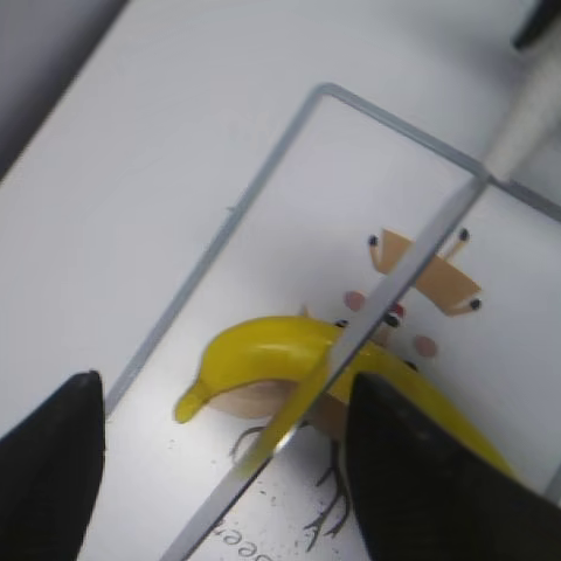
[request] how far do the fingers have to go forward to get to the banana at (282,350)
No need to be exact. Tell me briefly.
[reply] 166 millimetres more.
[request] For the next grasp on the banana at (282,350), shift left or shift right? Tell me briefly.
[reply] Right!
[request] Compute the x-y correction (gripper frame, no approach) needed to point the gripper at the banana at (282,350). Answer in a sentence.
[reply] Move 33 millimetres to the right and 75 millimetres down.
